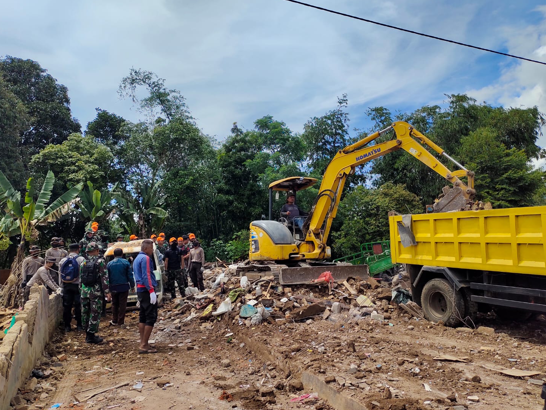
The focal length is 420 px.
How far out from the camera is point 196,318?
9604mm

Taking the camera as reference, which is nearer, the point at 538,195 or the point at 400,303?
the point at 400,303

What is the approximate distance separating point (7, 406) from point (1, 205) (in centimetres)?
1479

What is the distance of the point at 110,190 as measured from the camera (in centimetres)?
2226

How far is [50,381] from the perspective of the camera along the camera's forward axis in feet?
18.6

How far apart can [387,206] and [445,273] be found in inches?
405

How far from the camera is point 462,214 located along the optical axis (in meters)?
6.82

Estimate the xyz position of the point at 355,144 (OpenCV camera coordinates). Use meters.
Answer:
(1.98, -1.47, 10.24)

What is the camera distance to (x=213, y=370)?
20.1 feet

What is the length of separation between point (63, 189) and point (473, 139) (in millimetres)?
20211

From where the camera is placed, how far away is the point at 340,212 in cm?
1892

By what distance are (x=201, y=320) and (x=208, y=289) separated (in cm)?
346

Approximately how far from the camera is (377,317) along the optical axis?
24.9ft

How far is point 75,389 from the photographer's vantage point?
5407 millimetres

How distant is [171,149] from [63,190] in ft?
20.0

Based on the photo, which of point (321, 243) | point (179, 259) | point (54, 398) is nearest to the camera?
point (54, 398)

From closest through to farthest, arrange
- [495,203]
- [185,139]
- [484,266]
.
[484,266] → [495,203] → [185,139]

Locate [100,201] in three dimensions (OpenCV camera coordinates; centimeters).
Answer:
(-797, -16, 1942)

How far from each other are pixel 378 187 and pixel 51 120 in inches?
896

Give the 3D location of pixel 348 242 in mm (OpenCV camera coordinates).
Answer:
(3111, 1542, 17591)

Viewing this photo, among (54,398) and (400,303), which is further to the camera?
(400,303)

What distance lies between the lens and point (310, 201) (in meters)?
20.7

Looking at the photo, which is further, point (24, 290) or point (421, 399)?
point (24, 290)
